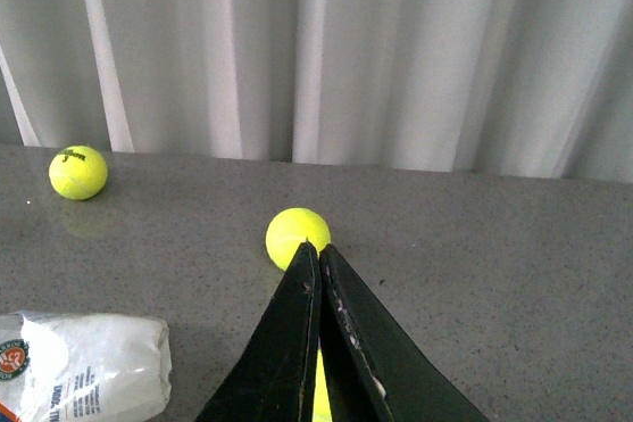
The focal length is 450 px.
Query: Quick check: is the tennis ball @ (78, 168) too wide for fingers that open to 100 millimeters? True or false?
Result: false
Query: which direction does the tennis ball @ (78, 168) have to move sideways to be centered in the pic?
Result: right
